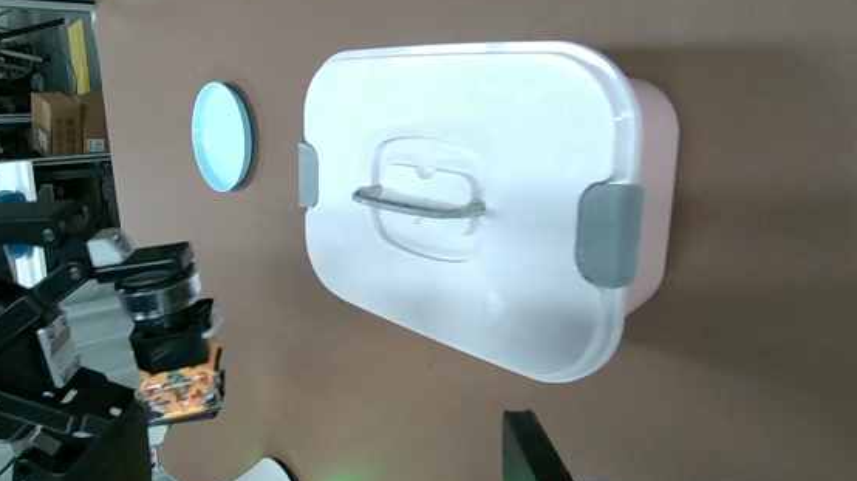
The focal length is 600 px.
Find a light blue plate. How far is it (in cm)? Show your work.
Position in the image: (218, 126)
Edges: (222, 84), (222, 191)
Span in the image = 191 - 84 = 107 px
Physical span ~ 17.8 cm
Depth = focal length * physical span / span in the image = 600 * 17.8 / 107 = 99.8 cm
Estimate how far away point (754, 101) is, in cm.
43.4
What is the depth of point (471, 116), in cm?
44.0
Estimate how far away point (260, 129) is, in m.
0.94
